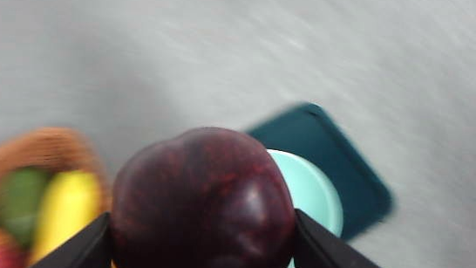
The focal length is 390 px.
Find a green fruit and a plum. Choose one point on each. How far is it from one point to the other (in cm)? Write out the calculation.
Green fruit: at (22, 201), depth: about 36.7 cm
Plum: at (202, 217), depth: about 9.8 cm
Difference across the image: about 17.3 cm
Depth difference = 36.7 - 9.8 = 26.9 cm
Distance = sqrt(difference across the image^2 + depth difference^2) = sqrt(17.3^2 + 26.9^2) = 32.0 cm
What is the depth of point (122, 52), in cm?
52.4
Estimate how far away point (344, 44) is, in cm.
54.7
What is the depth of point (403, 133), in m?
0.487
